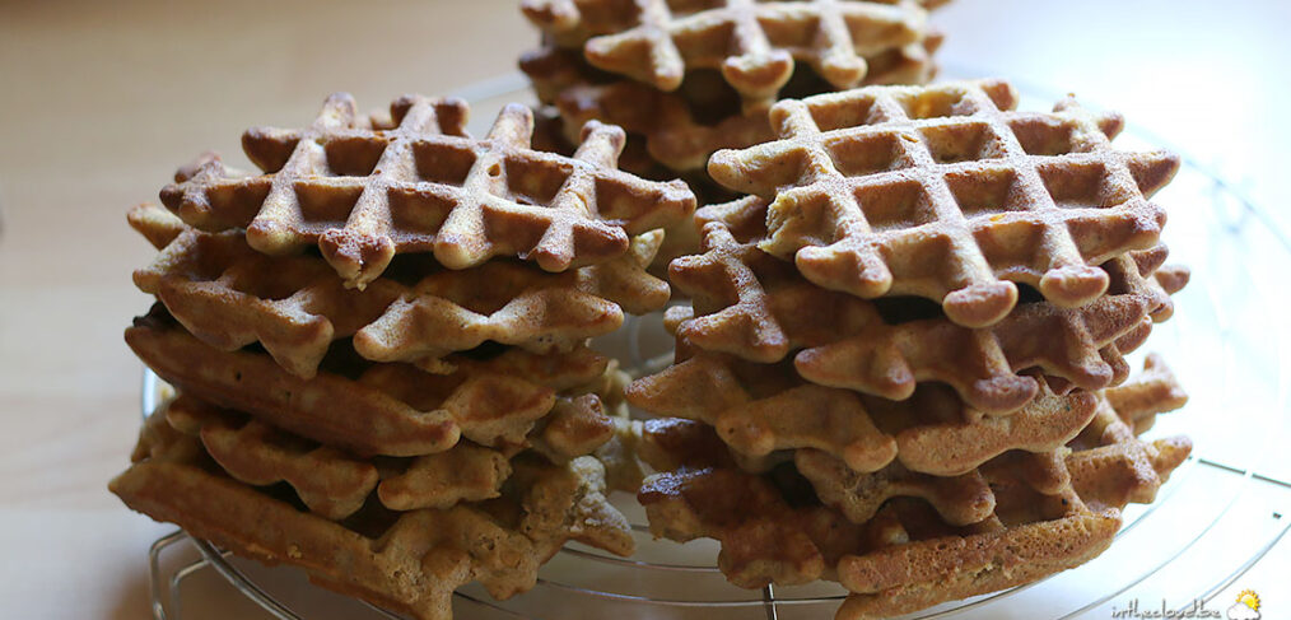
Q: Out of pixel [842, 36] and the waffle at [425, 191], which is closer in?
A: waffle at [425, 191]
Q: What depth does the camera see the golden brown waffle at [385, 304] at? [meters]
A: 0.399
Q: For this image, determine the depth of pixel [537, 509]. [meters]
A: 0.415
